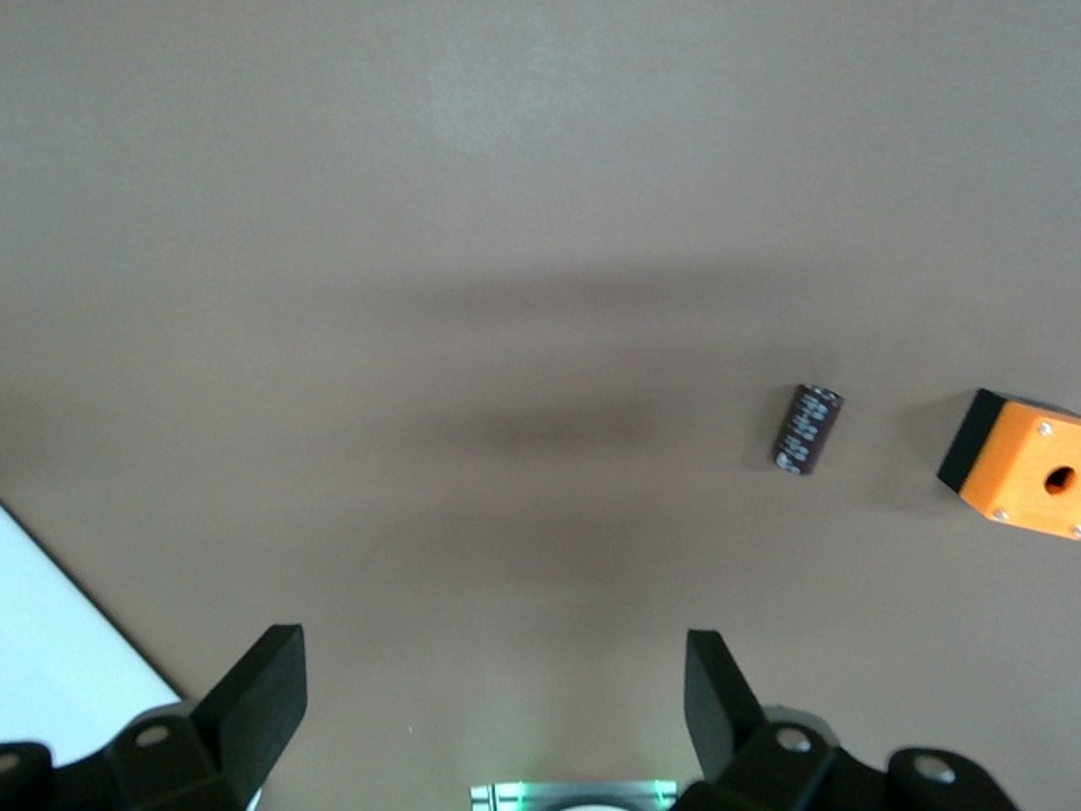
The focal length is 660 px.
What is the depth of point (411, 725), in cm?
59.4
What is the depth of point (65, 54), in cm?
40.8
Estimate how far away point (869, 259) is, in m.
0.44
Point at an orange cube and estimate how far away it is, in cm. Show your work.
Location: (1019, 465)
Edges: (1004, 523), (1035, 402)
Size in pixels = sqrt((1035 - 1004)**2 + (523 - 402)**2) = 125 px
Physical size ~ 8.4 cm
Distance = focal length * physical size / size in pixels = 660 * 8.4 / 125 = 44.4 cm
